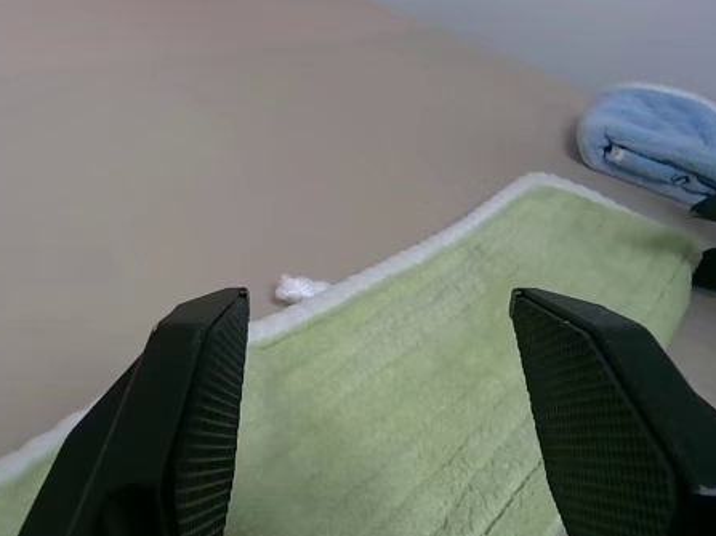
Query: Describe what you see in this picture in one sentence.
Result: Two black, ridged gripper fingers are positioned over a light green cloth with a white edge spread on a beige-grey surface, with a folded blue cloth off to the upper right.
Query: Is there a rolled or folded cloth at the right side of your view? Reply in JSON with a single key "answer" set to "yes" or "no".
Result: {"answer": "yes"}
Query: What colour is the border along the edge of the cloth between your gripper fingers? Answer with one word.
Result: White
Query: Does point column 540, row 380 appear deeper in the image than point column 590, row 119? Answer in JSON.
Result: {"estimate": false}
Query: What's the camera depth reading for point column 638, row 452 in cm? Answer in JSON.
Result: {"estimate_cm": 6.7}
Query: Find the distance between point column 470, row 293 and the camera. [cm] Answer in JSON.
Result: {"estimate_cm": 28.5}
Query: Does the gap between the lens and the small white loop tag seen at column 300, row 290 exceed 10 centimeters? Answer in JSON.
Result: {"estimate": true}
